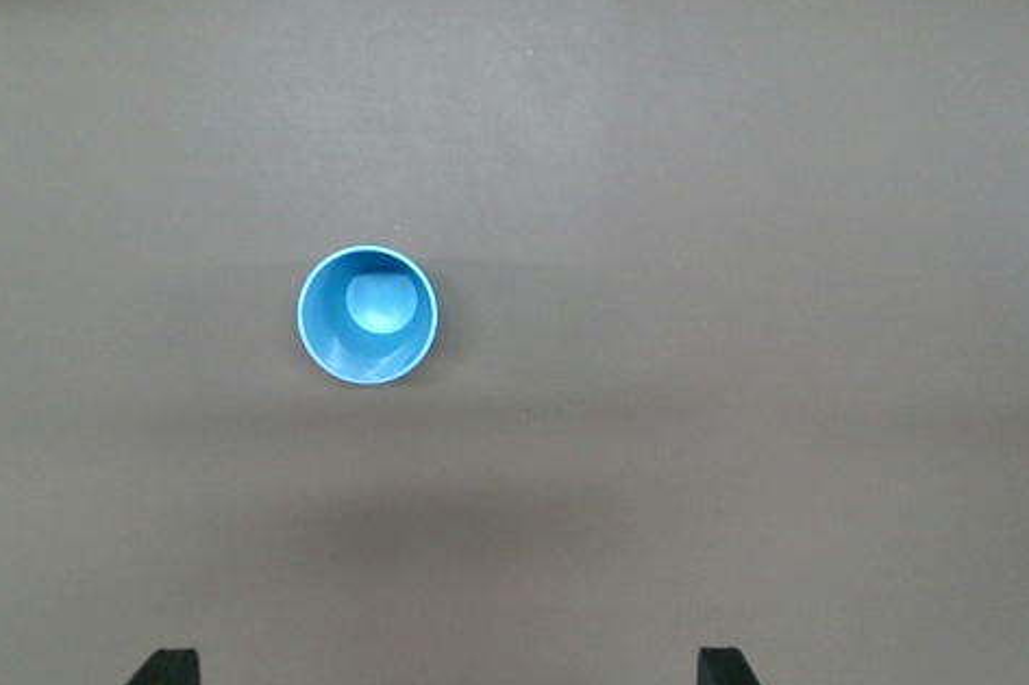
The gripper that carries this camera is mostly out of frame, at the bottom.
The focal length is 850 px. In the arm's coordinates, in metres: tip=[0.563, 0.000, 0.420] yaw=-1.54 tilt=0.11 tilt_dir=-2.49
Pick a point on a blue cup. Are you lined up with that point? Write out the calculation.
Blue cup: at (368, 318)
Spot straight below the gripper: (451, 331)
Error right in the picture ≈ -0.056 m
Error up in the picture ≈ 0.012 m
Picture right, in the arm's axes = (cos(yaw), sin(yaw)) = (cos(-1.54), sin(-1.54)) = (0.031, -1.000)
Picture up, in the arm's axes = (-sin(yaw), cos(yaw)) = (1.000, 0.031)
Move = error right · picture right + error up · picture up = -0.056 · (0.031, -1.000) + 0.012 · (1.000, 0.031) = (0.010, 0.056) m
Goal = tip + move = (0.563, 0.000) + (0.010, 0.056) = (0.573, 0.056) m
Length of the move = √(0.010² + 0.056²) = 0.057 m
Lined up (within 0.02 m)? 0.057 ≥ 0.02, so no
